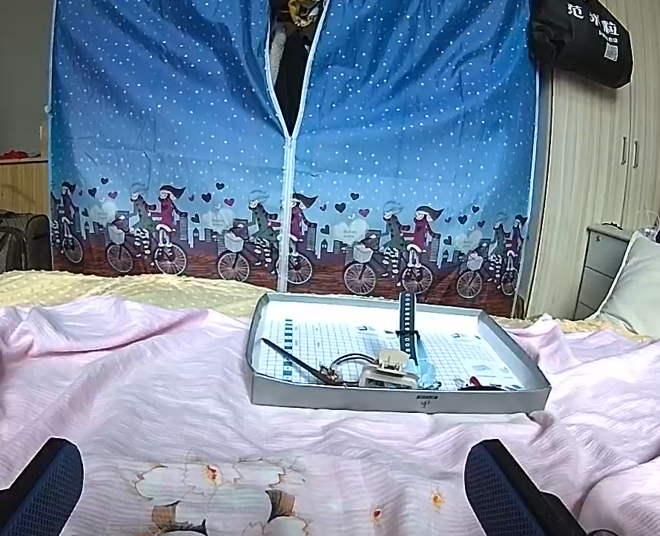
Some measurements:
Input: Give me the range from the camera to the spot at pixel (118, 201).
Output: Around 1.24 meters
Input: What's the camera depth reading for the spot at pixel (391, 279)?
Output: Around 1.33 meters
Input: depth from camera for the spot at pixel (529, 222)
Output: Around 1.40 meters
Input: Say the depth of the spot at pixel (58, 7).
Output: Around 1.10 meters
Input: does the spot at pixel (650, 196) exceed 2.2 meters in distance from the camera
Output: Nope
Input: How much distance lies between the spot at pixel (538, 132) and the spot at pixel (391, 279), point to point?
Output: Around 0.70 meters
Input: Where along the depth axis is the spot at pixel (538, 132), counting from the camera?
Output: Around 1.34 meters
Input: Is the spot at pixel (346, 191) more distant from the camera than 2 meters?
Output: Nope
